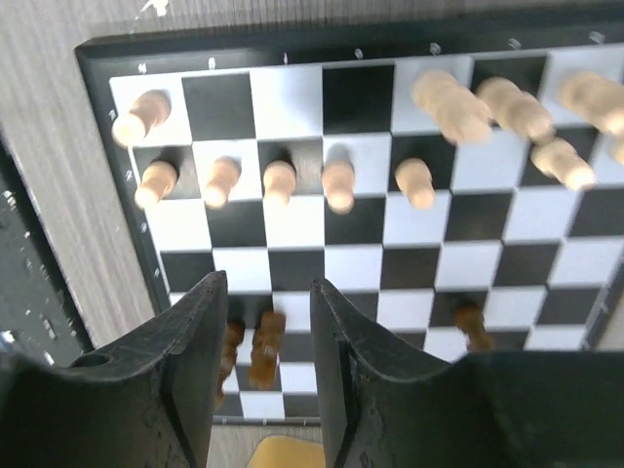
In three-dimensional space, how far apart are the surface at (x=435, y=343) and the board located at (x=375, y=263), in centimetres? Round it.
Close to 8cm.
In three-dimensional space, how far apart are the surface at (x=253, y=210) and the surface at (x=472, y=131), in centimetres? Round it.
Close to 12cm.
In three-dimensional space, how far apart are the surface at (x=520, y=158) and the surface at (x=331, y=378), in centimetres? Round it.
Close to 16cm.
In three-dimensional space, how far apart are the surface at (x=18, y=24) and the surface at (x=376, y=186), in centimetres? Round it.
Close to 19cm.
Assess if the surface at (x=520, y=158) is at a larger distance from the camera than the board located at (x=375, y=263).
No
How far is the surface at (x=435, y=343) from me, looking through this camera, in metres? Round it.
0.28m.
